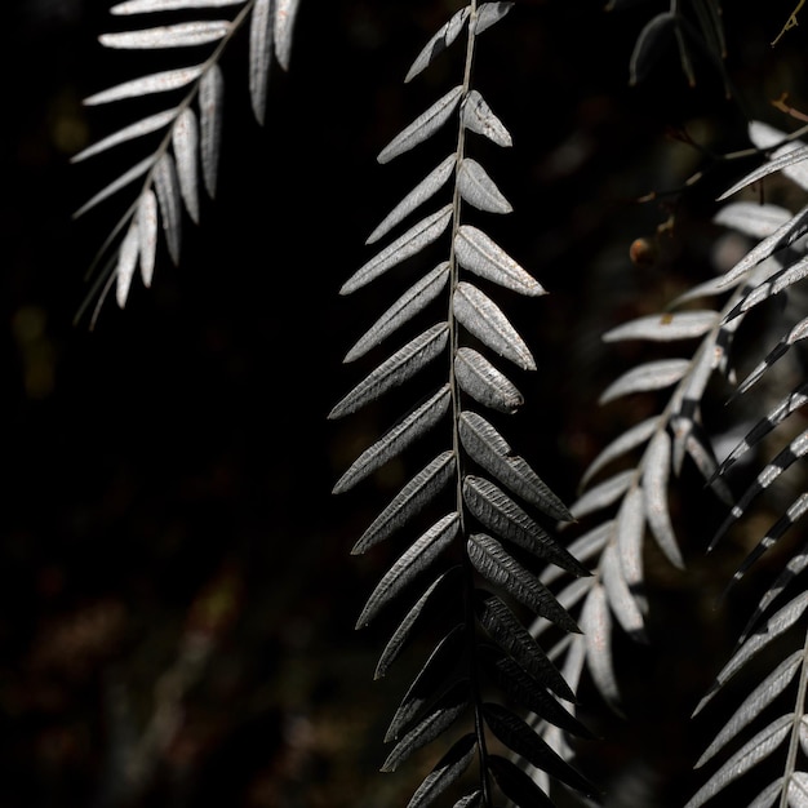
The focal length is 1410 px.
<question>Estimate depth: the pointed leaflet seen at (211,124). Measure in inches. A rough figure will do.</question>
<answer>16 in.</answer>
